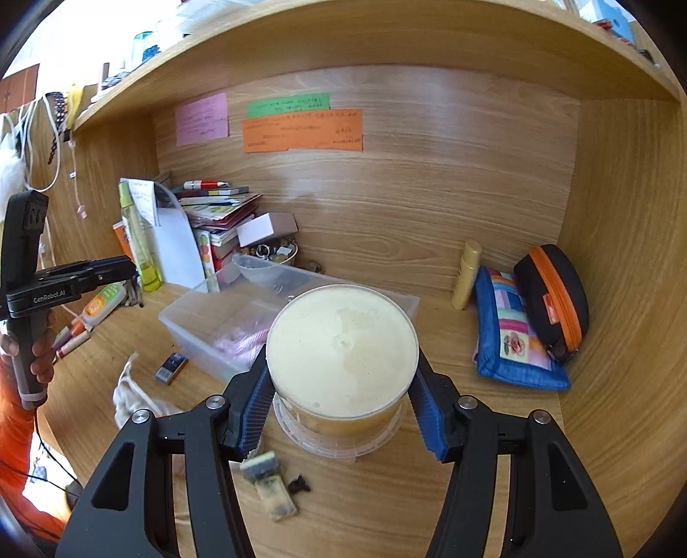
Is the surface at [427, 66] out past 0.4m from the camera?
No.
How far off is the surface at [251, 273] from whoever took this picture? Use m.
About 0.387m.
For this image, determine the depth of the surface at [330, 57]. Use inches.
About 9.3in.
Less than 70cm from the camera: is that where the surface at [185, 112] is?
Yes.
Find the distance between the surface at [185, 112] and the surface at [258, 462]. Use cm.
About 57.6cm.
